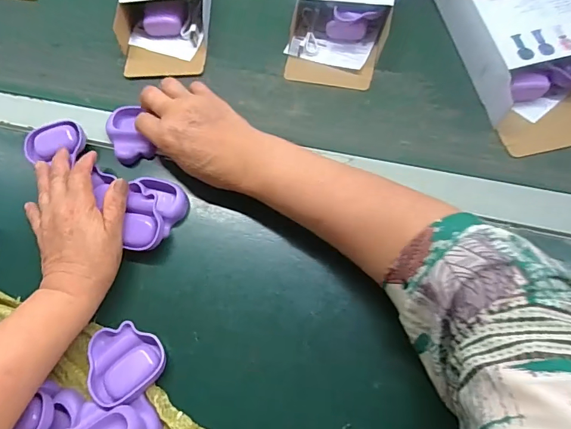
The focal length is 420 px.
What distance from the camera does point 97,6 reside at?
0.516 meters

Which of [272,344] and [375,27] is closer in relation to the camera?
[272,344]

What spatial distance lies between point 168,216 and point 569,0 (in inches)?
16.52

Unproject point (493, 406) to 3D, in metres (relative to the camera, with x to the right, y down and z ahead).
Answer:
(0.113, 0.104, 0.241)

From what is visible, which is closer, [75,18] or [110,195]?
[110,195]

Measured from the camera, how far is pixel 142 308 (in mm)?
375

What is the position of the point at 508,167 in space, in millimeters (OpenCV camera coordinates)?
(202, -43, 401)

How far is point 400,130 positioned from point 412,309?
19.0 centimetres

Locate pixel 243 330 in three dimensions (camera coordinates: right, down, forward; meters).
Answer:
(-0.038, 0.102, 0.369)

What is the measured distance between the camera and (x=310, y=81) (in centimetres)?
45.9

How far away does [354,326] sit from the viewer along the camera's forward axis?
36.5 centimetres

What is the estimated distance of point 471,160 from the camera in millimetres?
405

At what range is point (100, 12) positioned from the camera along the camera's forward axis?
512mm

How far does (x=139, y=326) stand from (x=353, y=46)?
362 mm

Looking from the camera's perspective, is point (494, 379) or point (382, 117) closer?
point (494, 379)

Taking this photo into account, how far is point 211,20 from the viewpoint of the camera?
490 millimetres

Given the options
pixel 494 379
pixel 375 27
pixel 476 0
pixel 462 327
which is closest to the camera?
pixel 494 379

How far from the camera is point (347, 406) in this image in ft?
1.128

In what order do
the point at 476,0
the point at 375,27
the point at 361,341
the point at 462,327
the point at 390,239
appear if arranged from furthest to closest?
the point at 375,27, the point at 476,0, the point at 361,341, the point at 390,239, the point at 462,327

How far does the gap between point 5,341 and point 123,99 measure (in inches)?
11.18

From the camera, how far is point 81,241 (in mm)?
343

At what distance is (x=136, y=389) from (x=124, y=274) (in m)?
0.106

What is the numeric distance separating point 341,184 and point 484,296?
4.91 inches
